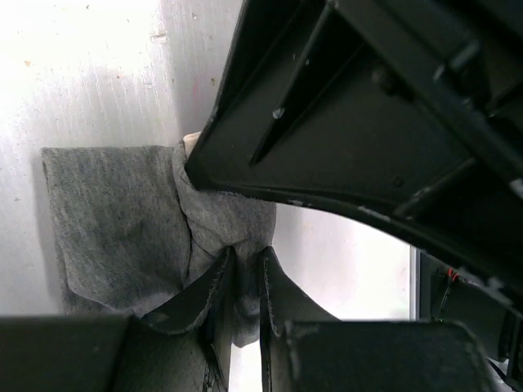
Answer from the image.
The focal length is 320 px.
[request] Is the grey cloth located at [136, 234] at a distance of less than 2 centimetres from the tips of the gripper fingers?
[1] Yes [2] No
[reply] 2
